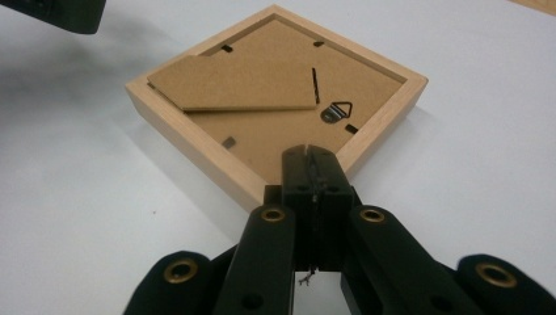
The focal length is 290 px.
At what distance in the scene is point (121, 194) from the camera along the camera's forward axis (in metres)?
0.148

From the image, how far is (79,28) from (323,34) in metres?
0.134

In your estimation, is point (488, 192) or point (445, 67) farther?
point (445, 67)

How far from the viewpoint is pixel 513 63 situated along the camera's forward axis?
218 millimetres

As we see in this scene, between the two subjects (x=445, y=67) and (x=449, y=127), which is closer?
(x=449, y=127)

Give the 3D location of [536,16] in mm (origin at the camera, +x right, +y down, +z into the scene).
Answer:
(236, -128, 259)

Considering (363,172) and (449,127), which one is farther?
(449,127)

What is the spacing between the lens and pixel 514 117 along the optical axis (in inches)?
7.27

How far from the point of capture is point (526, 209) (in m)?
0.146

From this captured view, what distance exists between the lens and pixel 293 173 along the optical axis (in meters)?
0.081

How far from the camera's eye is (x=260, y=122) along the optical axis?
5.61 inches

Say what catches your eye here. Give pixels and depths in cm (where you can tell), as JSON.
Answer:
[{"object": "folded-flat easel stand", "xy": [239, 83], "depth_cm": 15.3}, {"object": "small metal hanger", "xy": [335, 112]}]

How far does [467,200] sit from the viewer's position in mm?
149

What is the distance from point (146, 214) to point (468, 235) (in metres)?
0.159

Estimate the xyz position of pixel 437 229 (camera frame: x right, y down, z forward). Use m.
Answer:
(0.079, 0.035, 0.139)

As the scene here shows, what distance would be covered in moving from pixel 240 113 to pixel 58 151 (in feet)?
0.363

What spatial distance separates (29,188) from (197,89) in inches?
4.05

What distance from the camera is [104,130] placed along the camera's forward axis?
0.567 ft
